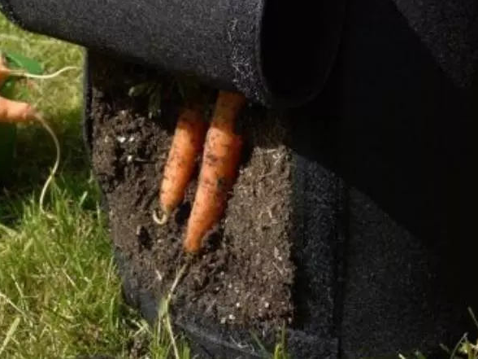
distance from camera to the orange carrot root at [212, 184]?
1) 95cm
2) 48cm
1) 95cm
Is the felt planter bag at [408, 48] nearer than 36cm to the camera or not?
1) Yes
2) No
2) No
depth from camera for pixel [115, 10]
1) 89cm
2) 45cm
1) 89cm
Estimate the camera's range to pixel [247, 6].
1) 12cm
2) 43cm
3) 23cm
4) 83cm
4) 83cm
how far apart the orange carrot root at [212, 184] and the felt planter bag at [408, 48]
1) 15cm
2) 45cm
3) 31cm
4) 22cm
1) 15cm
